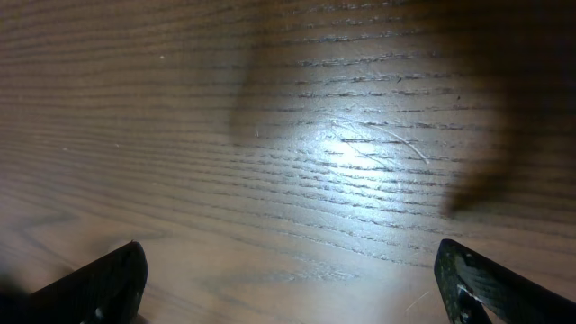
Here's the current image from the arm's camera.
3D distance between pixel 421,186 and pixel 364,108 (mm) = 34
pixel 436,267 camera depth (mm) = 96
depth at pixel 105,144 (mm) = 146
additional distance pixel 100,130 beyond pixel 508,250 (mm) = 39
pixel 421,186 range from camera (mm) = 99
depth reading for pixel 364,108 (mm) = 92
